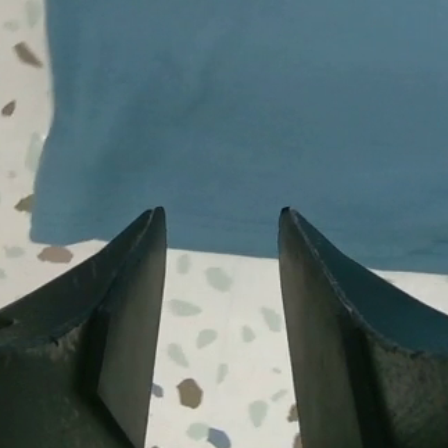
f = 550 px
> gripper to the teal cloth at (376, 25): go left or go right? Reply in plain English.
Right, judging by the image.
> What's the remaining forward stroke to the teal cloth? Reply in plain English.
Roughly 4.9 inches ahead of the tips.
